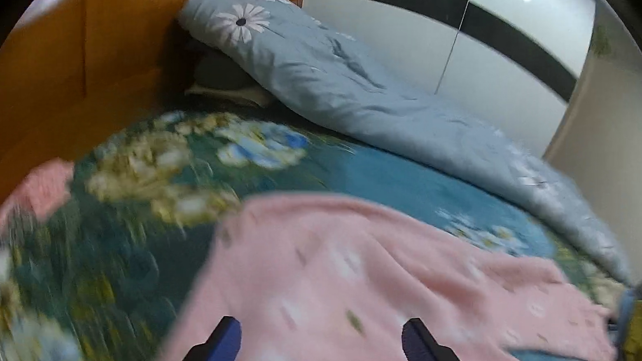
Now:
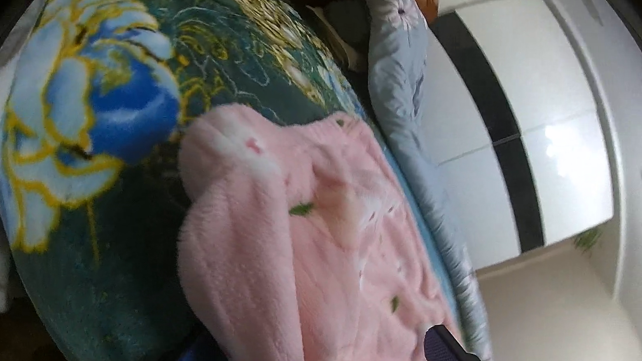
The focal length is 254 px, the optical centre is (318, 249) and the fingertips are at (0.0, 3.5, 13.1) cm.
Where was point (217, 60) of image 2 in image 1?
[106, 304]
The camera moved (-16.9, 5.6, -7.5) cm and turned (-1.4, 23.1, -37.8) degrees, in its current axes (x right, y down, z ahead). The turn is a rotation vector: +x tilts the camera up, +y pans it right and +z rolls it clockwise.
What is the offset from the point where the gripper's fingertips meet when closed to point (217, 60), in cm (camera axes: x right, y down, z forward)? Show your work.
Match in image 1: (106, 304)
Lens distortion: too large to triangulate
Estimated depth ≈ 16.0 cm
Right of the camera ≈ -8.6 cm
Down from the camera ≈ -16.2 cm
From the fingertips = (right, down, depth) − fingertips = (-8.6, -16.2, 16.0) − (0.0, 3.5, 13.1) = (-8.6, -19.7, 2.9) cm
Between the fingers? no
